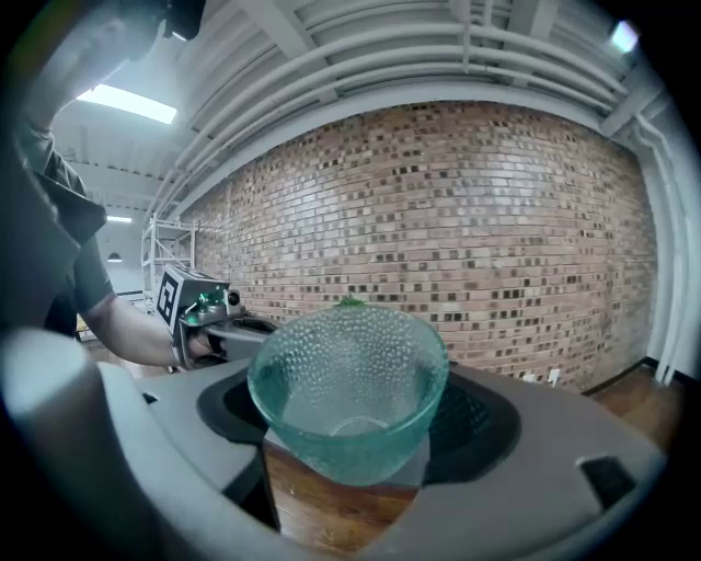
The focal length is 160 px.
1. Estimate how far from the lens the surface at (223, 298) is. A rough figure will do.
7 in.
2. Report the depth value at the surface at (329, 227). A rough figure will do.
42 in.
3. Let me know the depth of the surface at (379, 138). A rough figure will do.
36 in.
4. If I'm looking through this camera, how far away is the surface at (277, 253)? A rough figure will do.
49 in.
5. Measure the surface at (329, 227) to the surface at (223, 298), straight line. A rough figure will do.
38 in.
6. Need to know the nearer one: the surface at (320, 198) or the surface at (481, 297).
The surface at (481, 297).
